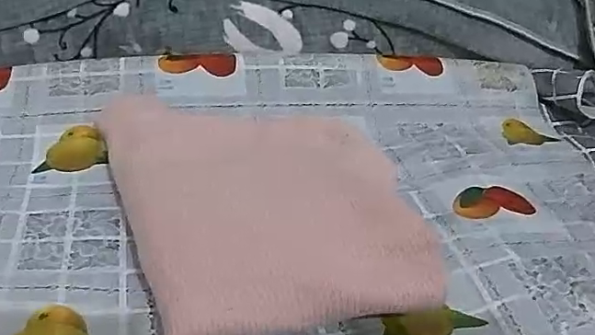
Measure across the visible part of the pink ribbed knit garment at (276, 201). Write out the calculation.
True size ≈ 20.1 cm
Endpoints: (132, 234), (395, 175)
Apparent size = √((395 − 132)² + (234 − 175)²) = 270 px
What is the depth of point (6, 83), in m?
0.568
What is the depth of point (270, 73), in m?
0.594
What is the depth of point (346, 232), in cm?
37.1
